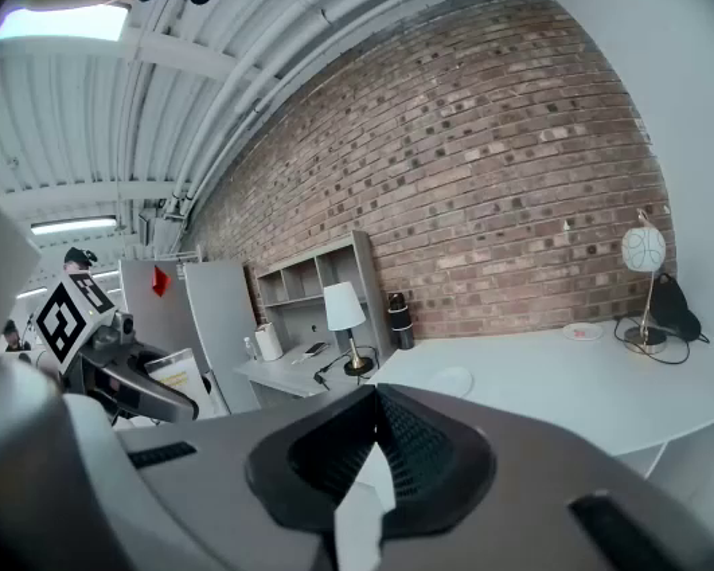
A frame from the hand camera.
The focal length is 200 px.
(1) Measure how far the spot at pixel (315, 340) and the spot at pixel (522, 379) are from each other. Use m.
Solution: 1.18 m
(2) depth of the spot at pixel (385, 249)
Use m.
Solution: 0.97 m
(3) Pick the farther one: the spot at pixel (448, 280) or the spot at pixel (315, 340).
Solution: the spot at pixel (315, 340)
(4) I'd like the distance from the camera to the spot at pixel (313, 187). Use m.
Solution: 1.16 m
(5) With the spot at pixel (522, 379) as zero, what's the depth of the spot at pixel (344, 230)? Use m.
Solution: 0.65 m
(6) Let me know the depth of the spot at pixel (308, 344). Use m.
Solution: 1.36 m
